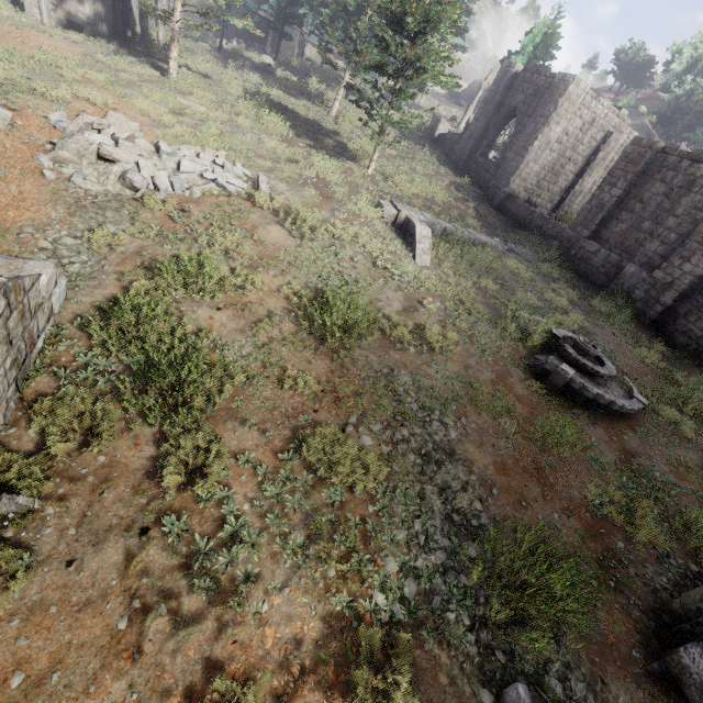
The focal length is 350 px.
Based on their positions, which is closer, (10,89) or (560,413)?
(560,413)

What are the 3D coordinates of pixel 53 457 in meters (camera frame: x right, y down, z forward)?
(-4.17, 1.48, 4.91)

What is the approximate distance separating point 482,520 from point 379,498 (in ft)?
6.11

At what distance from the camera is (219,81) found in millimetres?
20625

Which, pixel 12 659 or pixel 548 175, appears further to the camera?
pixel 548 175

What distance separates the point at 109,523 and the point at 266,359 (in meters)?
3.67

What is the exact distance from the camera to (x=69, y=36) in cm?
1594

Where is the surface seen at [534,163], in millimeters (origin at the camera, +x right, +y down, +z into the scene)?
(10577, -10895, 20328)

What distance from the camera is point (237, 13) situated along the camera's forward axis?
2652cm

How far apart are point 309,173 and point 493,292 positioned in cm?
867

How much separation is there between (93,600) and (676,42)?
11363cm

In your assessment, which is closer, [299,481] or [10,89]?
[299,481]

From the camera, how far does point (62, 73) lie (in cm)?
1236

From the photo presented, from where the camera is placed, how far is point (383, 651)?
14.5 feet

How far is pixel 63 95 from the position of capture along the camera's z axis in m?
10.7

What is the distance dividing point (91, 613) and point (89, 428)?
2448mm

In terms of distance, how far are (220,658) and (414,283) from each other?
33.5 feet

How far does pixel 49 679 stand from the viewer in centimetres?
352

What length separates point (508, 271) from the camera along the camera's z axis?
14.8 meters

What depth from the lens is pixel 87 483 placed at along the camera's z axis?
4.83m

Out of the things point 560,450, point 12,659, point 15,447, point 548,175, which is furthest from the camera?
point 548,175

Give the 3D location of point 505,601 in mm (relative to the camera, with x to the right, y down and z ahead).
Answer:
(2272, 3680, 5176)

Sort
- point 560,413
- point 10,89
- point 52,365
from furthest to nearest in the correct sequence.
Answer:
point 10,89 → point 560,413 → point 52,365
